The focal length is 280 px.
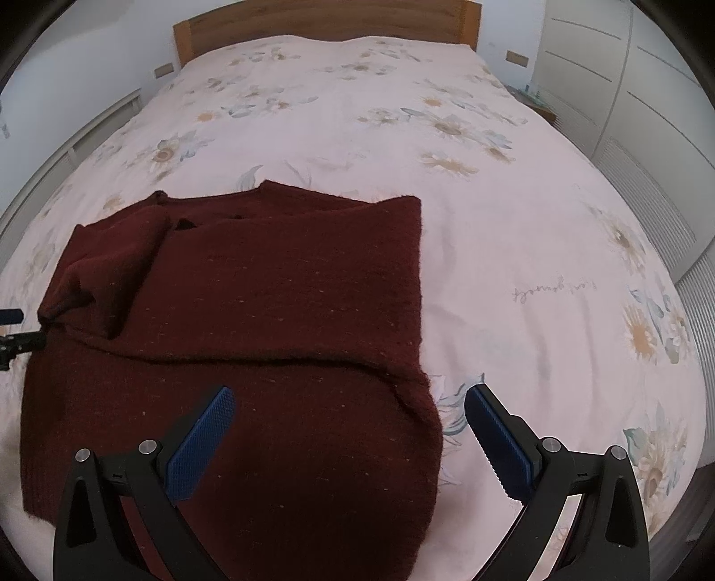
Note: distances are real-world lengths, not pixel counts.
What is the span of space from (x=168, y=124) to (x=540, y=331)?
93.0cm

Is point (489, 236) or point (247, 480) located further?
point (489, 236)

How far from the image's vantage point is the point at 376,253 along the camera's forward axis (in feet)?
0.748

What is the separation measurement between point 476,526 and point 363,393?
13.3 cm

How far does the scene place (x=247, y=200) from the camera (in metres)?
0.283

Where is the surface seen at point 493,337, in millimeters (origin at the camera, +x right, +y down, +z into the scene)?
(117, 27, 210)

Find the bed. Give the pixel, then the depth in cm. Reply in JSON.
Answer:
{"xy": [514, 250], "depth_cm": 25.8}

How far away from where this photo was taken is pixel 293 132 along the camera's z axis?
39.6 cm

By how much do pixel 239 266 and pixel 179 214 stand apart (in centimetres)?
14.2

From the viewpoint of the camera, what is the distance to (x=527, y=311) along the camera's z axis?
8.74 inches

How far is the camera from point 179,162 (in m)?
0.372

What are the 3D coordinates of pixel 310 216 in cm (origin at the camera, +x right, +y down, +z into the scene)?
(-4.2, -8.7, 25.8)

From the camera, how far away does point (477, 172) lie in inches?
13.02

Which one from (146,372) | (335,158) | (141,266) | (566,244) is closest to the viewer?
(146,372)

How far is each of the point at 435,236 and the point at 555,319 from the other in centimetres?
14.9

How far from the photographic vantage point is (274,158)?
1.135 feet

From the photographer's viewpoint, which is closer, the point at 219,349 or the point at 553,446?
the point at 553,446

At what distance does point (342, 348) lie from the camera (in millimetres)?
191
